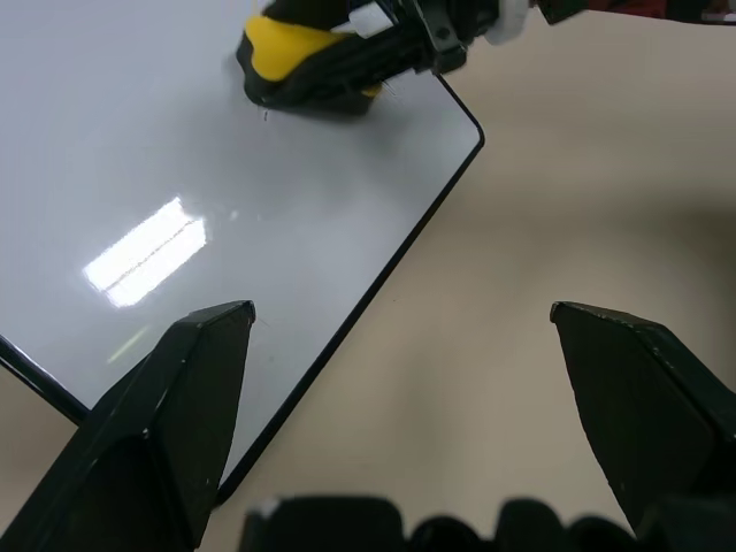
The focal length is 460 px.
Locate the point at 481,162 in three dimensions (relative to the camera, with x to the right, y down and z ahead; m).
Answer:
(0.074, -0.075, 0.293)

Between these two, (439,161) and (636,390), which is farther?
(439,161)

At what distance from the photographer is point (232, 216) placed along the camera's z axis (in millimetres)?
185

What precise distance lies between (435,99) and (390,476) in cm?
21.9

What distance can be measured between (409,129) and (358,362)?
14.0cm

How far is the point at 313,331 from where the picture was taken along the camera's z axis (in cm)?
19.1

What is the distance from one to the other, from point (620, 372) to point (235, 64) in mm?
203

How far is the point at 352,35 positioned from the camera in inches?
7.64

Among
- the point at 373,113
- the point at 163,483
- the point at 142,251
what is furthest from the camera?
the point at 373,113

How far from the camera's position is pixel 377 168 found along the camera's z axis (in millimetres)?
237

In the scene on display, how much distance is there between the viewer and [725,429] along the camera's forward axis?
58 millimetres

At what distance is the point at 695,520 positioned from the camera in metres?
0.05

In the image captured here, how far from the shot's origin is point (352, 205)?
8.73 inches

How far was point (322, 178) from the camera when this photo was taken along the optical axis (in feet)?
0.71

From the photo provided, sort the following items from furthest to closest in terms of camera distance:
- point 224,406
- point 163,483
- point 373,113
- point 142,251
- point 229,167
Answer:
point 373,113 > point 229,167 > point 142,251 > point 224,406 > point 163,483

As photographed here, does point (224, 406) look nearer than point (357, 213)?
Yes

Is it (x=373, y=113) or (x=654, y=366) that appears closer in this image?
(x=654, y=366)

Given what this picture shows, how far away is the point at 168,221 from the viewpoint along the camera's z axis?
0.17 meters

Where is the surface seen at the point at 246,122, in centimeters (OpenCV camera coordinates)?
(-5.4, -7.0, 20.2)

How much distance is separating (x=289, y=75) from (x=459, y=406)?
160 mm

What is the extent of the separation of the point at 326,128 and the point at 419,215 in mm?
66

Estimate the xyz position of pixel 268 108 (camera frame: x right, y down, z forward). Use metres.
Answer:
(-0.046, -0.079, 0.210)

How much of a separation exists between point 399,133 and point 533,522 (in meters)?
0.23
